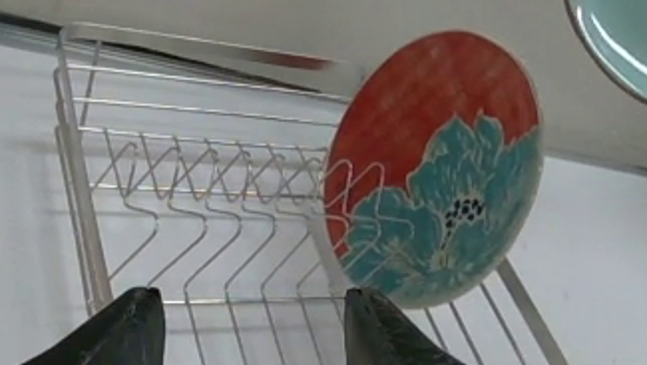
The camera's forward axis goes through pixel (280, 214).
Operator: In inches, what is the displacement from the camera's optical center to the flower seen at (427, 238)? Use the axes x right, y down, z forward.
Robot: [4.3, 0.7, 22.8]
